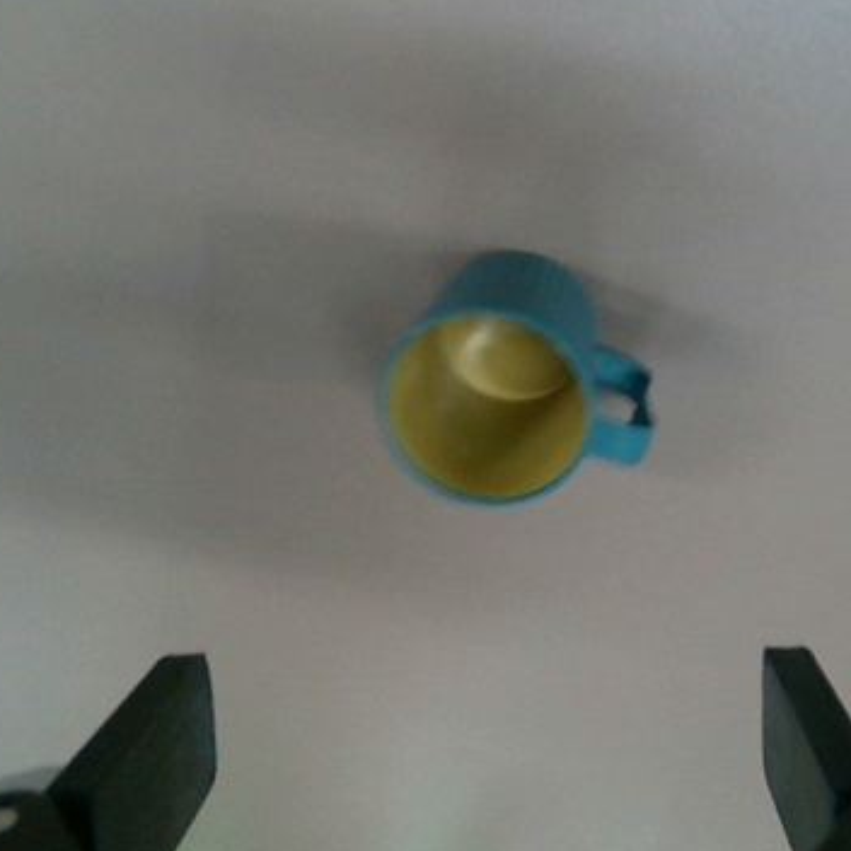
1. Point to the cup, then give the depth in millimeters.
(494, 385), 443mm
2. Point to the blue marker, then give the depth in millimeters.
I don't see the blue marker anywhere in the frame.
